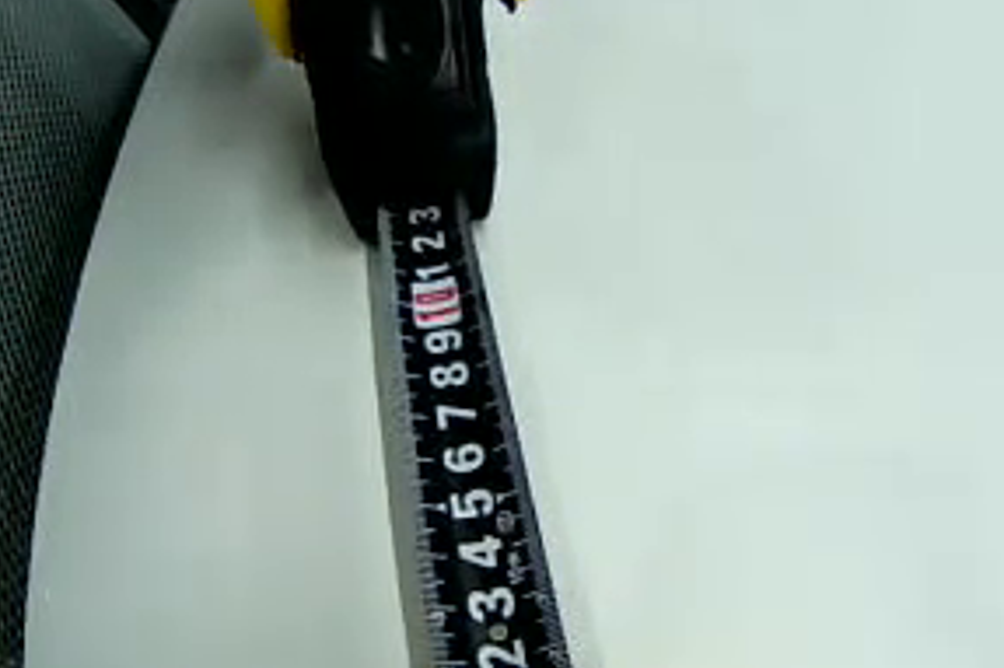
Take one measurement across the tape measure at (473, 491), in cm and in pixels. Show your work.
Physical size ≈ 2.6 cm
Edge pixels: (396, 509), (526, 479)
Size in pixels = √((526 - 396)² + (509 - 479)²) = 133 px
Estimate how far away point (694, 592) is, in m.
0.135
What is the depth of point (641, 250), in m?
0.188
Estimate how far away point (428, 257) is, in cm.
17.5
